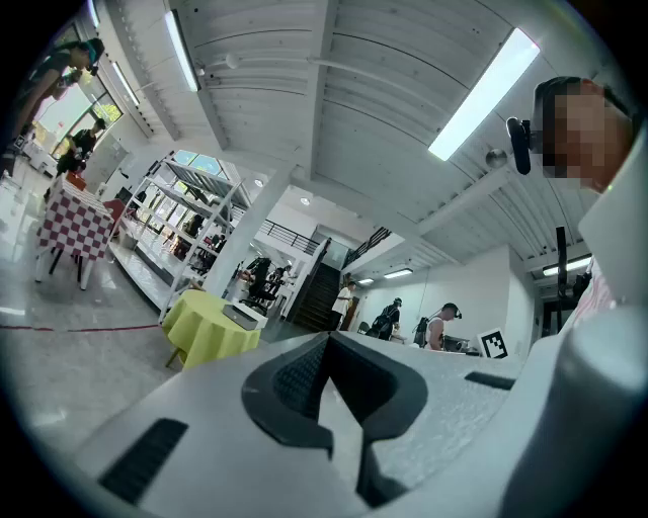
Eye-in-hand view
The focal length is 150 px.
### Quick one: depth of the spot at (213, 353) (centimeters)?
approximately 67 centimeters

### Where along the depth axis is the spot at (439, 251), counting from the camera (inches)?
approximately 98 inches

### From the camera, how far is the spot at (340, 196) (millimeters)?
approximately 2436 millimeters

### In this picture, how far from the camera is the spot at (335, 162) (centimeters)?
approximately 211 centimeters

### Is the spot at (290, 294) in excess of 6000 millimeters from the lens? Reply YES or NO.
NO

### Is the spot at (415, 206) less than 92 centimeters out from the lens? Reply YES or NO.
NO

